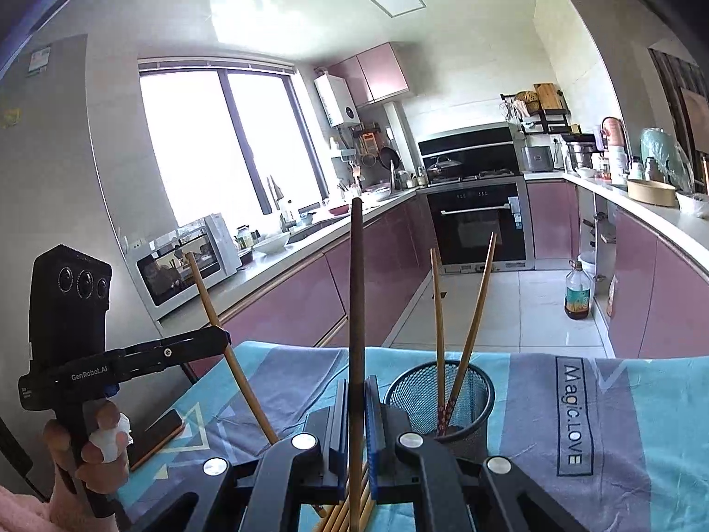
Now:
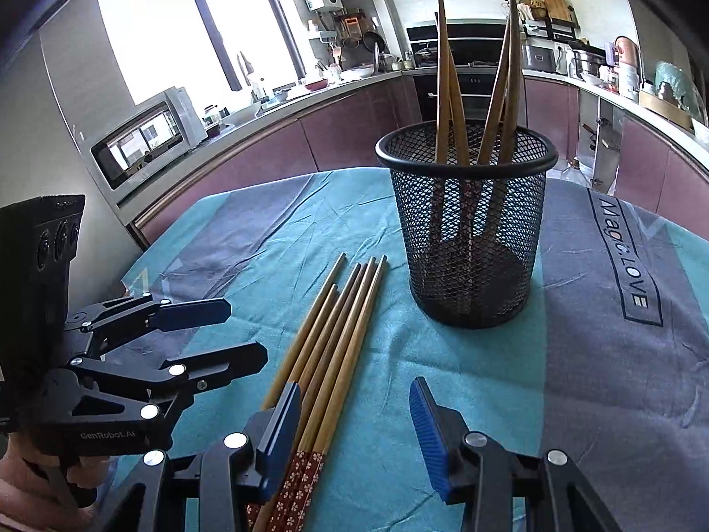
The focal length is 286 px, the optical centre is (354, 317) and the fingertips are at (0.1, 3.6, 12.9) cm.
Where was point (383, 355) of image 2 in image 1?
[386, 510]
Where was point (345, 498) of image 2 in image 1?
out of view
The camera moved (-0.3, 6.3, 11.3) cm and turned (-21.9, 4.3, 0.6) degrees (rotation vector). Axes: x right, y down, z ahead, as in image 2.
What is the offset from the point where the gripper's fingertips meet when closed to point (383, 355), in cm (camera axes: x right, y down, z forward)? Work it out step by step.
Same point in image 1: (386, 510)
Lens distortion: too large to triangulate
Depth ~ 15.9 cm
Right of the camera = (x - centre x) * depth / focal length = (383 - 354) * 15.9 / 286 = 1.6 cm
Down from the camera = (y - centre y) * depth / focal length = (355 - 317) * 15.9 / 286 = 2.1 cm
Offset = (right, down, depth) - fingertips = (1.6, 2.1, 15.9) - (0.1, 3.6, 12.9) = (1.5, -1.5, 3.0) cm
Between the fingers? no
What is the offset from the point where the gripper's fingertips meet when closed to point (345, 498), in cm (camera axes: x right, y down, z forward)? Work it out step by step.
Same point in image 1: out of view, so can't triangulate
Depth ~ 11.3 cm
Right of the camera ~ -0.4 cm
Down from the camera ~ 8.4 cm
Offset = (right, down, depth) - fingertips = (-0.4, 8.4, 11.3) - (0.1, 3.6, 12.9) = (-0.5, 4.8, -1.6) cm
Between the fingers? no
